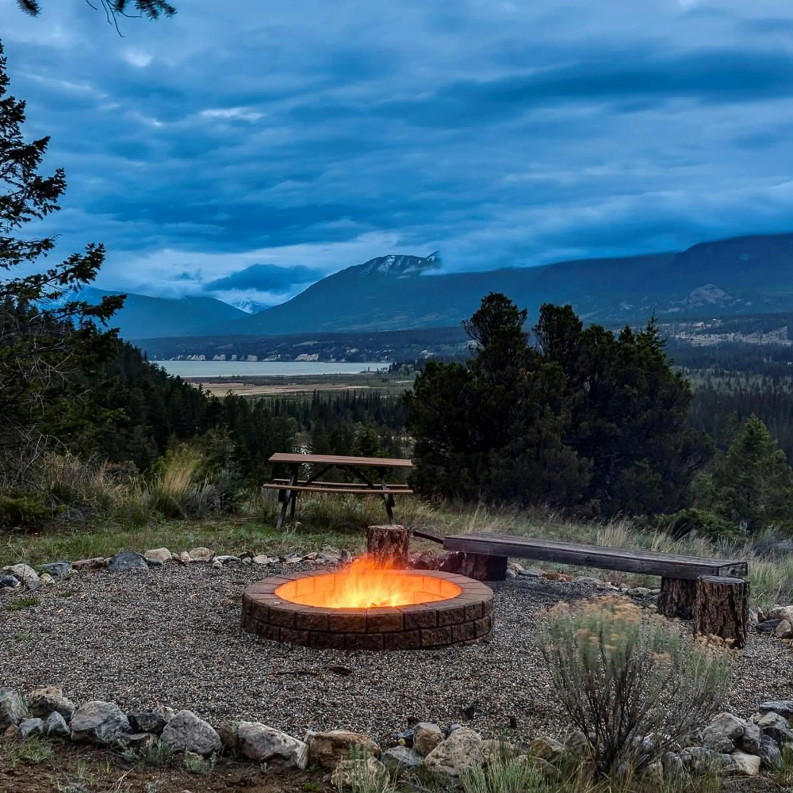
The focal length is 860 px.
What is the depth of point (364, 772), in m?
3.191
